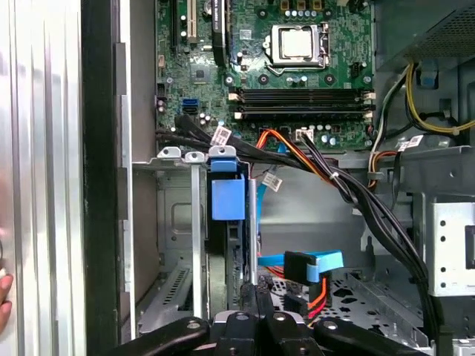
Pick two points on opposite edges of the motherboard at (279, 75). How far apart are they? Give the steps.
Actual span ≈ 24.4 cm
Opposite edges: (156, 75), (372, 75)
Span in pixels = 372 - 156 = 216 px
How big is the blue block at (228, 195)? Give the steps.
Actual span ≈ 2.6 cm
Opposite edges: (228, 179), (228, 219)
Span in pixels = 219 - 179 = 40 px
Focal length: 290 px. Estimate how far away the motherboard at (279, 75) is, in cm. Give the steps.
Distance from the camera = focal length × actual span / span in pixels = 290 × 24.4 / 216 = 32.8 cm
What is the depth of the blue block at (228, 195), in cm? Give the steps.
Distance from the camera = focal length × actual span / span in pixels = 290 × 2.6 / 40 = 18.9 cm
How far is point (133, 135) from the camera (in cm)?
25.3
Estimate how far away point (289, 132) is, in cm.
32.2
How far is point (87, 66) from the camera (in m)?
0.171
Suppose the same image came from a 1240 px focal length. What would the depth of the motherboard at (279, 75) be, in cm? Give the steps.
Distance from the camera = focal length × actual span / span in pixels = 1240 × 24.4 / 216 = 140.1 cm
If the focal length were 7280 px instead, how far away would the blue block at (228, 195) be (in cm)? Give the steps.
Distance from the camera = focal length × actual span / span in pixels = 7280 × 2.6 / 40 = 473.2 cm
